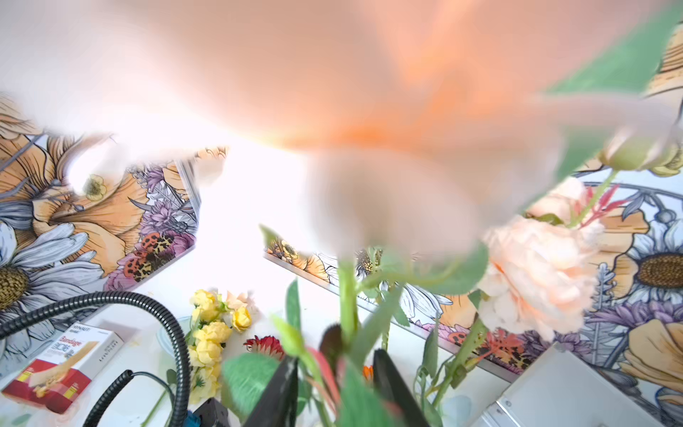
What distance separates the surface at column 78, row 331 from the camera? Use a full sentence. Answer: Along the camera's viewing axis, the surface at column 78, row 331 is 49.4 centimetres out.
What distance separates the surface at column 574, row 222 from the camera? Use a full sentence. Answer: Along the camera's viewing axis, the surface at column 574, row 222 is 15.8 centimetres out.
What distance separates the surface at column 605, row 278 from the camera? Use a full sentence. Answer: Along the camera's viewing axis, the surface at column 605, row 278 is 33.5 centimetres out.
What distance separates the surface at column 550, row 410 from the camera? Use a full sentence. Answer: Along the camera's viewing axis, the surface at column 550, row 410 is 29.8 centimetres out.
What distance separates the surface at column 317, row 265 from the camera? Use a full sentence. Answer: Along the camera's viewing axis, the surface at column 317, row 265 is 67.4 centimetres out.
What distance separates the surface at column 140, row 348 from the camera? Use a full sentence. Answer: Along the camera's viewing axis, the surface at column 140, row 348 is 51.1 centimetres out.
